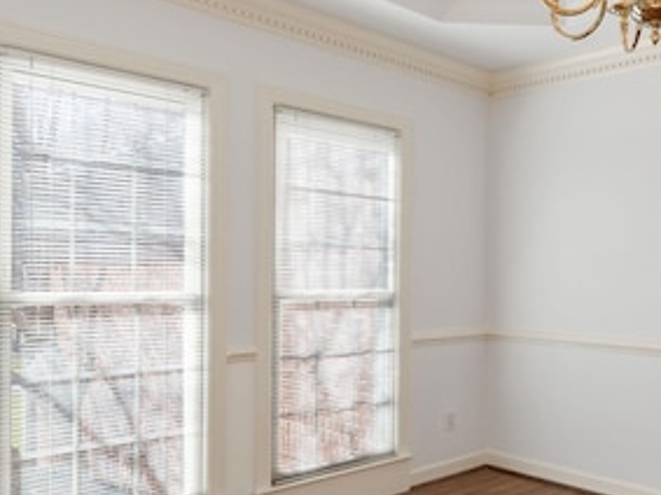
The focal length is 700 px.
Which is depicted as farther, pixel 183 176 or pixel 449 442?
pixel 449 442

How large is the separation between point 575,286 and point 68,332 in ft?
8.91

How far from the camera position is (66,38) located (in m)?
3.10

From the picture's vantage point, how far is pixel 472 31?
386 cm

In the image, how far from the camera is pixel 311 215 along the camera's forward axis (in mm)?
3872

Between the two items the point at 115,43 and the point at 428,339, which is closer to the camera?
the point at 115,43

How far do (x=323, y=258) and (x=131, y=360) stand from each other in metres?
1.13

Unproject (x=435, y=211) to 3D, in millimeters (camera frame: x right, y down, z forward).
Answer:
(675, -224, 4373)

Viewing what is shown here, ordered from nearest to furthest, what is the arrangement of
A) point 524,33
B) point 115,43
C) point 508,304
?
1. point 115,43
2. point 524,33
3. point 508,304

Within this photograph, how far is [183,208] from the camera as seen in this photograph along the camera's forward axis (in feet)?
11.2

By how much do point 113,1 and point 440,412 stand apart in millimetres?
2837

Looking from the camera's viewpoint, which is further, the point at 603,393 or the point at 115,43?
the point at 603,393

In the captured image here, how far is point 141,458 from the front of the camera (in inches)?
129

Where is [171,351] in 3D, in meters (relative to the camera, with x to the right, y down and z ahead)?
(-0.69, 0.48, 3.37)

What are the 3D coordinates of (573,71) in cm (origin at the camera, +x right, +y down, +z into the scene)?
(148, -108, 413)

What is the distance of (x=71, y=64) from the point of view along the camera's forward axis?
3.13m

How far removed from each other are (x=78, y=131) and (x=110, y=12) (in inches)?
20.8

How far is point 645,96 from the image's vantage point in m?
3.76

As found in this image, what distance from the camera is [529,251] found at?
4382mm

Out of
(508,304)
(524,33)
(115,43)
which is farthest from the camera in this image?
(508,304)

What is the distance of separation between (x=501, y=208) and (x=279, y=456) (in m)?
2.12

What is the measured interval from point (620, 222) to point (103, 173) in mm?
2681

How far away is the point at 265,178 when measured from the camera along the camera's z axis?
143 inches
